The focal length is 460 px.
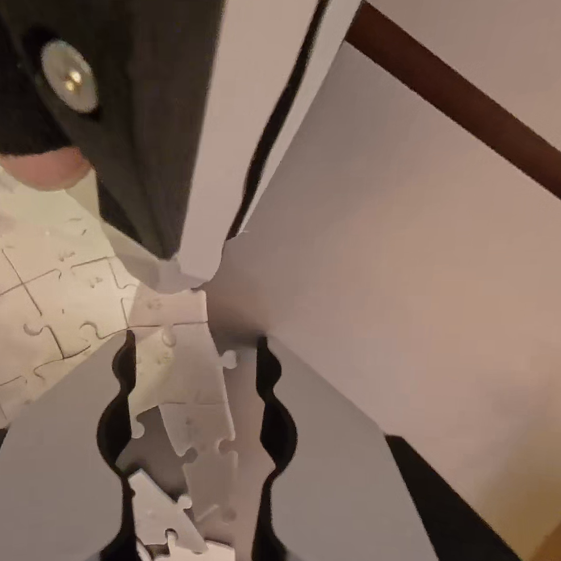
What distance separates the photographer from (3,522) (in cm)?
5.9

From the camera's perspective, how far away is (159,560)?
15.8 centimetres

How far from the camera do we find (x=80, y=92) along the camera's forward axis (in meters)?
0.044

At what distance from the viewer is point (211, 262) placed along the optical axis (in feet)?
0.353

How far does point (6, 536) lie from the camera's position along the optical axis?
57 mm

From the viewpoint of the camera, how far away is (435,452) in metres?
0.170

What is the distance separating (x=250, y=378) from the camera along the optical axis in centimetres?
15.8

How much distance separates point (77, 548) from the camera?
57 millimetres

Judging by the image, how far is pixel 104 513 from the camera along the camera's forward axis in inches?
2.54
